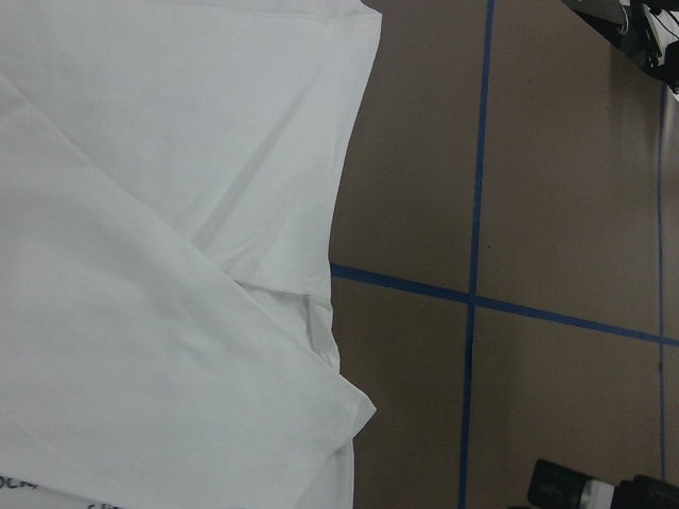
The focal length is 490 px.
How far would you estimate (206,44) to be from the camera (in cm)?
34.2

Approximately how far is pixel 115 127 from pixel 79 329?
123 mm

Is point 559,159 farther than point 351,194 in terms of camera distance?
Yes

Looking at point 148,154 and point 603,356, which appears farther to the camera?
point 603,356

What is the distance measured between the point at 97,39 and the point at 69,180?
0.091 metres

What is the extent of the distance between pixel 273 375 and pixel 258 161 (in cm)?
15.1

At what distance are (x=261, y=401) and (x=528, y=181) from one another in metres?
0.385

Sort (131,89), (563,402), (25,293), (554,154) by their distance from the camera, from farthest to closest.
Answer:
1. (554,154)
2. (563,402)
3. (131,89)
4. (25,293)

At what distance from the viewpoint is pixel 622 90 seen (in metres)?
0.702

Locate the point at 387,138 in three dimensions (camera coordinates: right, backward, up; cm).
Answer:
(4.2, -43.4, 10.5)

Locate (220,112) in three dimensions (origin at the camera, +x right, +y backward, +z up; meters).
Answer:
(-0.083, -0.342, 0.100)

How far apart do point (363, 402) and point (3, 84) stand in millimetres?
304

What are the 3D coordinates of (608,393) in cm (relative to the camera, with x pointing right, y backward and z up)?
(32.9, -60.3, -16.7)

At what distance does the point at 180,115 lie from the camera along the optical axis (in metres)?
0.327

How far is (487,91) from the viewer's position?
0.523 metres

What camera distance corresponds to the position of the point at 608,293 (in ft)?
2.053

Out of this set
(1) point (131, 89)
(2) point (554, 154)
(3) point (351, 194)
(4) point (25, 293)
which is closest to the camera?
(4) point (25, 293)

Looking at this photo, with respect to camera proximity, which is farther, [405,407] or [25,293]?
[405,407]

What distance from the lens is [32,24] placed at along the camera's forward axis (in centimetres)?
28.2

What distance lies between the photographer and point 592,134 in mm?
640

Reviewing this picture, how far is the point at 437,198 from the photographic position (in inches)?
18.23

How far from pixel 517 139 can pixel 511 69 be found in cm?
8.1

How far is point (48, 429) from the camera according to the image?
267 mm
